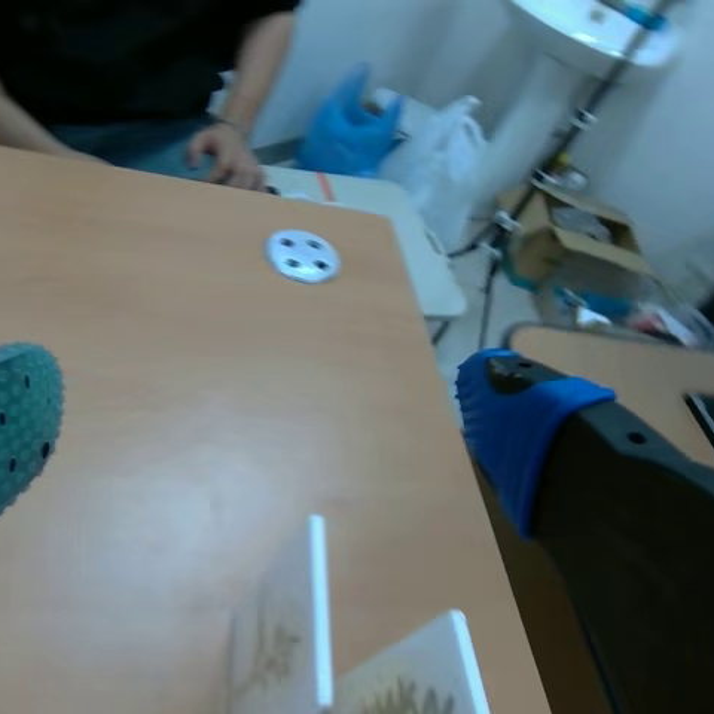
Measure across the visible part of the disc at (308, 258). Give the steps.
Physical size ~ 7.9 cm
Edge pixels: (268, 239), (337, 273)
Apparent size = sqrt((337 - 268)**2 + (273 - 239)**2) = 77 px
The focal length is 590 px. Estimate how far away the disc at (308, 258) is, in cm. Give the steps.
Distance from the camera = focal length * physical size / apparent size = 590 * 7.9 / 77 = 60.5 cm
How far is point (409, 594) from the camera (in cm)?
39.8
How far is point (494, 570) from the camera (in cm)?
43.1
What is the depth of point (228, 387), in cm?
46.3
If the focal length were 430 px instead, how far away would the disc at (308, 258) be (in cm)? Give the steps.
Distance from the camera = focal length * physical size / apparent size = 430 * 7.9 / 77 = 44.1 cm
